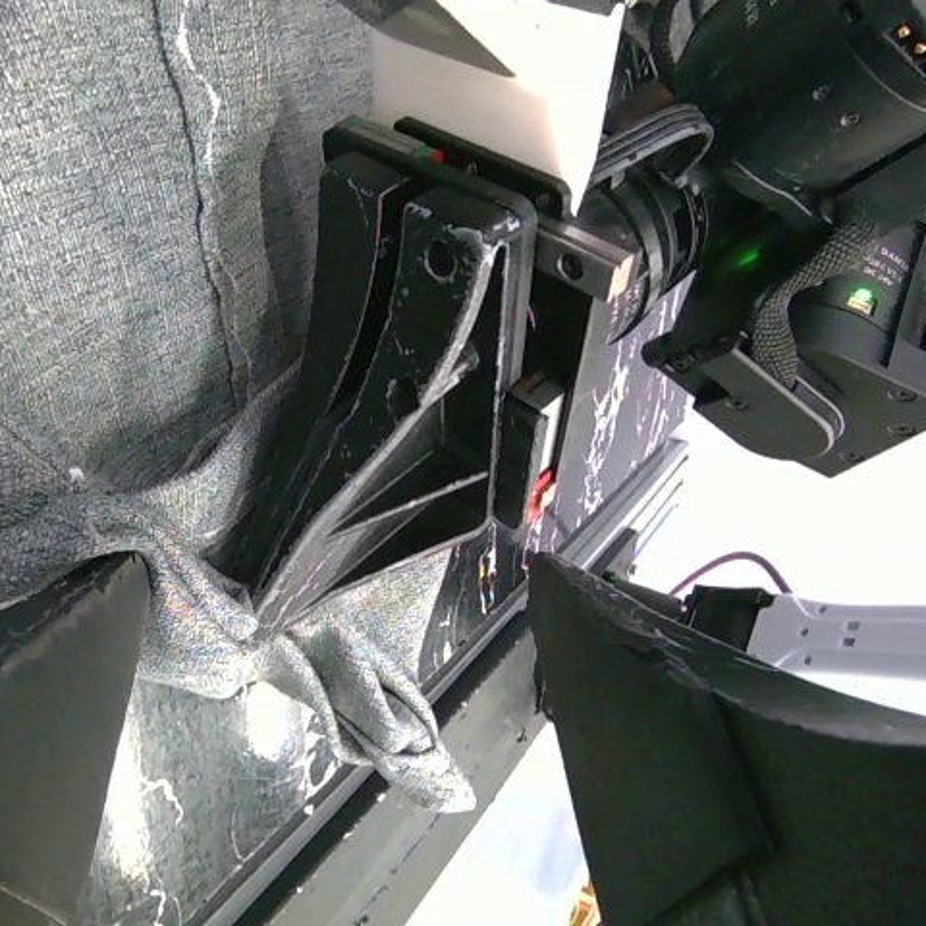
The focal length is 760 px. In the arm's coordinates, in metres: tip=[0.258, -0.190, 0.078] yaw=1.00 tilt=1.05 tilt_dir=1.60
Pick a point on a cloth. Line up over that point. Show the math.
Cloth: pixel (85, 332)
Going straight down, the gripper lands at: (160, 504)
Offset right in the picture ≈ -0.005 m
Offset up in the picture ≈ 0.039 m
Picture right, in the arm's axes = (cos(yaw), sin(yaw)) = (cos(1.00), sin(1.00)) = (0.540, 0.841)
Picture up, in the arm's axes = (-sin(yaw), cos(yaw)) = (-0.841, 0.540)
Move = offset right * picture right + offset up * picture up = -0.005 * (0.540, 0.841) + 0.039 * (-0.841, 0.540) = (-0.035, 0.017) m
New position = tip + move = (0.258, -0.190) + (-0.035, 0.017) = (0.223, -0.173) m
Distance to move = sqrt((-0.035)^2 + 0.017^2) = 0.039 m
Lined up before the move (within 0.02 m)? 0.039 >= 0.02, so no
